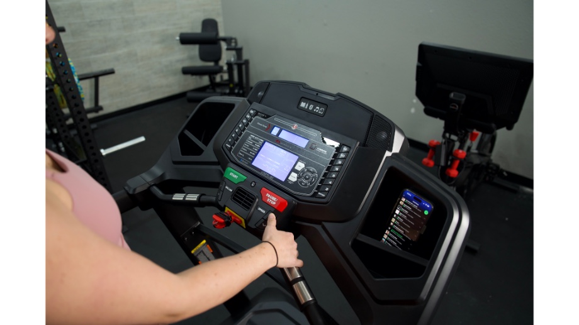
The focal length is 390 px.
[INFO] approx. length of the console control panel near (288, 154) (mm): 328
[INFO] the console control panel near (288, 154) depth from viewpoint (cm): 109.8
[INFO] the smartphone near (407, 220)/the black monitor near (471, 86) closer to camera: smartphone
